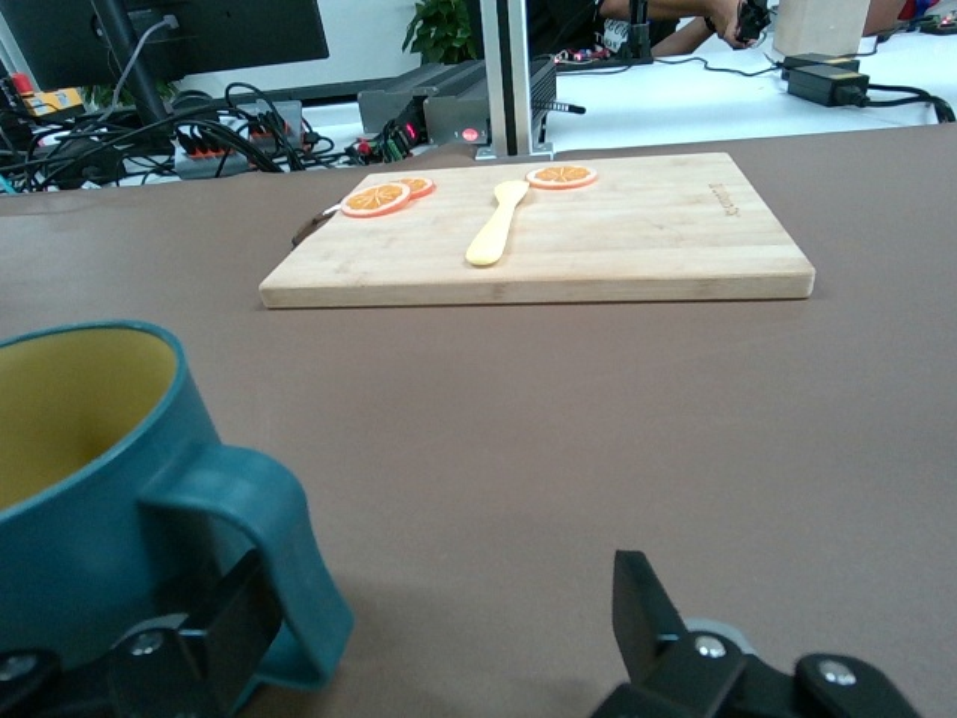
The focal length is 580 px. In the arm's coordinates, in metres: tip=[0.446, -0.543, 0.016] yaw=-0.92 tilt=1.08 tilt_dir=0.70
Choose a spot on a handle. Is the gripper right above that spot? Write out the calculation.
Handle: at (234, 485)
Going straight down, the gripper lands at: (457, 633)
Offset right in the image ~ -0.037 m
Offset up in the image ~ -0.015 m (measured in the arm's xy plane; from this camera angle, the point appears above the landing spot)
Image right, in the arm's axes = (cos(yaw), sin(yaw)) = (cos(-0.92), sin(-0.92)) = (0.606, -0.796)
Image up, in the arm's axes = (-sin(yaw), cos(yaw)) = (0.796, 0.606)
Move = offset right * image right + offset up * image up = -0.037 * (0.606, -0.796) + (-0.015) * (0.796, 0.606) = (-0.034, 0.020) m
Target = tip + move = (0.446, -0.543) + (-0.034, 0.020) = (0.412, -0.523) m
Distance to move = sqrt((-0.034)**2 + 0.020**2) = 0.039 m
Lined up (within 0.02 m)? 0.039 >= 0.02, so no
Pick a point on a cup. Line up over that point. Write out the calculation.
Cup: at (130, 509)
Going straight down, the gripper lands at: (457, 633)
Offset right in the image ~ -0.057 m
Offset up in the image ~ -0.020 m (measured in the arm's xy plane; from this camera angle, the point appears above the landing spot)
Image right, in the arm's axes = (cos(yaw), sin(yaw)) = (cos(-0.92), sin(-0.92)) = (0.606, -0.796)
Image up, in the arm's axes = (-sin(yaw), cos(yaw)) = (0.796, 0.606)
Move = offset right * image right + offset up * image up = -0.057 * (0.606, -0.796) + (-0.020) * (0.796, 0.606) = (-0.050, 0.033) m
Target = tip + move = (0.446, -0.543) + (-0.050, 0.033) = (0.396, -0.510) m
Distance to move = sqrt((-0.050)**2 + 0.033**2) = 0.060 m
Lined up to begin with (within 0.02 m)? 0.060 >= 0.02, so no
